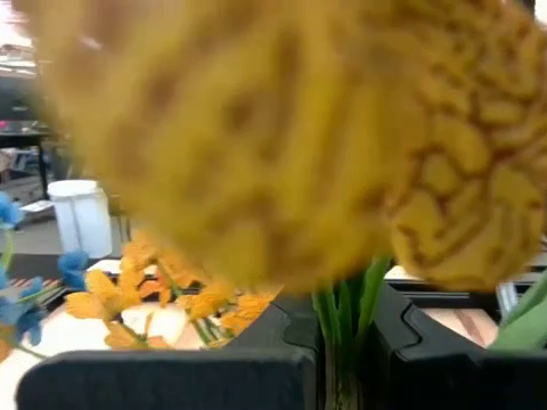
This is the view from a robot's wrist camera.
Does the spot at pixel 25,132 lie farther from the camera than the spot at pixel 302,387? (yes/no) Yes.
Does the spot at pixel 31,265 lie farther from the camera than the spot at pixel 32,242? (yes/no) No.
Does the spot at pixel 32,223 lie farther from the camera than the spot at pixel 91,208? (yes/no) Yes.
